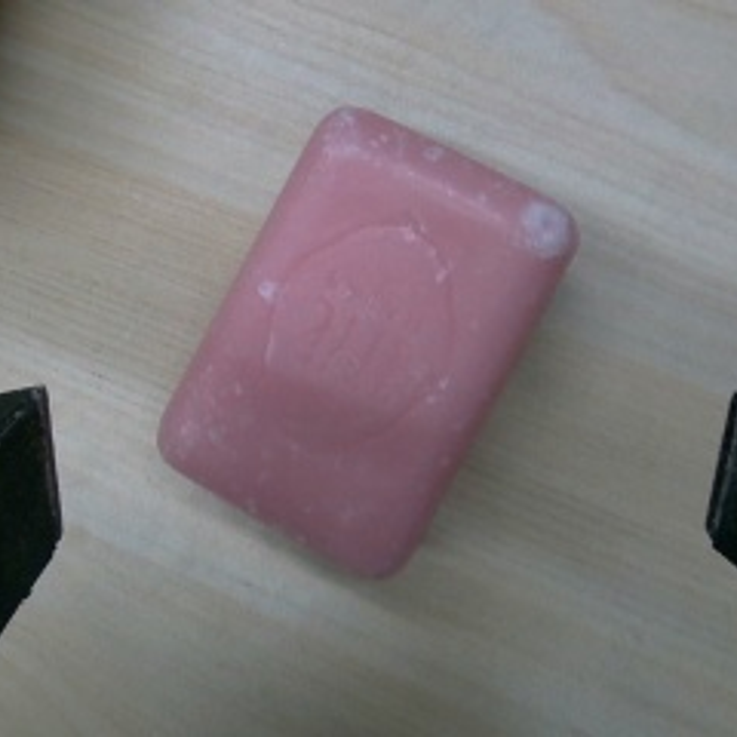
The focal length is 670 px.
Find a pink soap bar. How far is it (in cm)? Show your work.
Position in the image: (406, 265)
Opposite edges: (267, 521), (462, 159)
Apparent size = sqrt((462 - 267)**2 + (521 - 159)**2) = 411 px
Real size ~ 7.3 cm
Depth = focal length * real size / apparent size = 670 * 7.3 / 411 = 11.9 cm
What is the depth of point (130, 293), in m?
0.15
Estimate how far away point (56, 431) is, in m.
0.16
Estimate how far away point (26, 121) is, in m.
0.16
